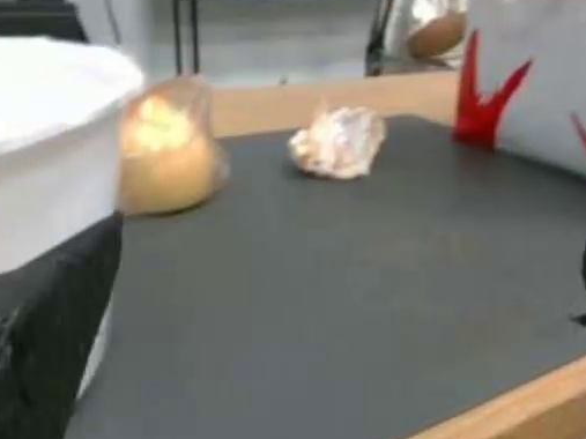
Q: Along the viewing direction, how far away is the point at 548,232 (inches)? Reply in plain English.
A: The range from the camera to the point at 548,232 is 14.4 inches.
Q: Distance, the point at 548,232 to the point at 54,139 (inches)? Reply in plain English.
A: Measured point to point, the point at 548,232 and the point at 54,139 are 12.3 inches apart.
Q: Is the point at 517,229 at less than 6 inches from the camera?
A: No.
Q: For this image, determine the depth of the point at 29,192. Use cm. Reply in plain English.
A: The range from the camera to the point at 29,192 is 15.6 centimetres.
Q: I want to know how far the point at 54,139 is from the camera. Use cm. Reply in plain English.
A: The point at 54,139 sits 15.9 centimetres from the camera.
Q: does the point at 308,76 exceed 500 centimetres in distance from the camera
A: No.
